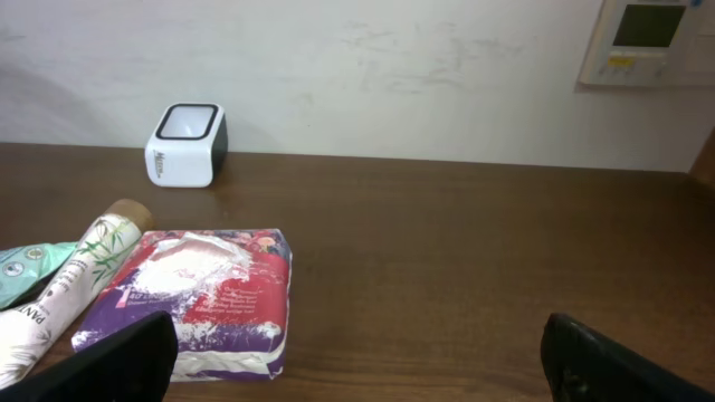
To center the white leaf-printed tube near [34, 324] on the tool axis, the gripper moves 23 centimeters to the left and 12 centimeters down.
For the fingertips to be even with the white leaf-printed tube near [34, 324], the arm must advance 12 centimeters.
